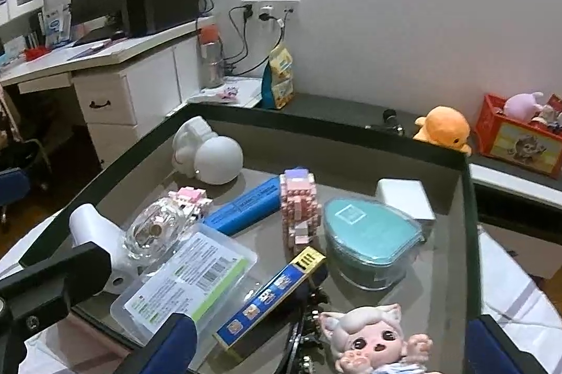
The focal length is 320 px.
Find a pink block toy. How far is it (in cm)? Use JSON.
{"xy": [300, 204], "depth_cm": 20.8}
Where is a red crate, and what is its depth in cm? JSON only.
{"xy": [522, 136], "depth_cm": 89.8}
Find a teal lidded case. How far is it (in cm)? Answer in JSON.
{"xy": [369, 234], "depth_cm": 21.1}
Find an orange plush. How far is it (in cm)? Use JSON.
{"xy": [444, 125], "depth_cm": 89.5}
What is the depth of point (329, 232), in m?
0.213
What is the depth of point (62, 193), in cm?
131.0
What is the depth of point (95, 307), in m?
0.185
